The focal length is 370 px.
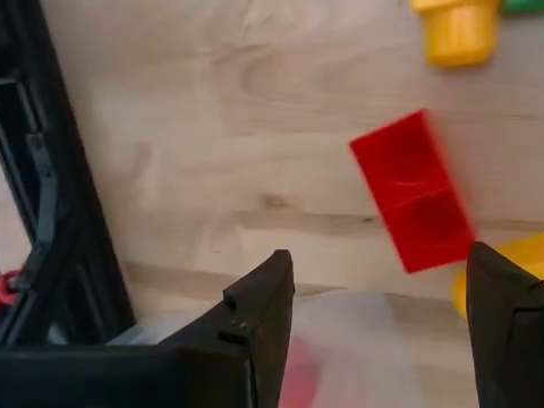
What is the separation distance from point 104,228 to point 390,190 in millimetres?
241

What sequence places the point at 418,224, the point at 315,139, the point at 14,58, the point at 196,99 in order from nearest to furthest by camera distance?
the point at 418,224 → the point at 315,139 → the point at 196,99 → the point at 14,58

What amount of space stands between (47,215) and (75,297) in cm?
8.2

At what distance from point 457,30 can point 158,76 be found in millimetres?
176

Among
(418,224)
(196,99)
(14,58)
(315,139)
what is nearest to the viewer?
(418,224)

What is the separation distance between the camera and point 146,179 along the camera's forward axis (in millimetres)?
270

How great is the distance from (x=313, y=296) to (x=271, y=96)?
124 millimetres

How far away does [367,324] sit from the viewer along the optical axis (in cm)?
21.9

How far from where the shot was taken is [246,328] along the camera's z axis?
2.74 inches

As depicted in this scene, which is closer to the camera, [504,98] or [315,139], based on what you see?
[504,98]

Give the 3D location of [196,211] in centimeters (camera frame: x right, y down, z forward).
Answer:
(-5.1, 0.5, 25.7)

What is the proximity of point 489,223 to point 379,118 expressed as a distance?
74mm

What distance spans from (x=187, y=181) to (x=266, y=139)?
0.07 metres

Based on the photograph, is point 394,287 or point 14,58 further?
point 14,58

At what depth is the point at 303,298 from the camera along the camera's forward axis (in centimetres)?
23.7

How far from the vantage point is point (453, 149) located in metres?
0.17

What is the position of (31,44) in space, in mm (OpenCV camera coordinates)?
(-158, -105, 257)

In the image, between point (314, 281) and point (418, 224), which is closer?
point (418, 224)

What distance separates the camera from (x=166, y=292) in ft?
0.99

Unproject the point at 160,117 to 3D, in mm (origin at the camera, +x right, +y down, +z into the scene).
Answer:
(-72, -56, 246)

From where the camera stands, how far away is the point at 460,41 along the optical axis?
13.1cm

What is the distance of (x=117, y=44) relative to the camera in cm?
24.4

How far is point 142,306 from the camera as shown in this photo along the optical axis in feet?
1.06
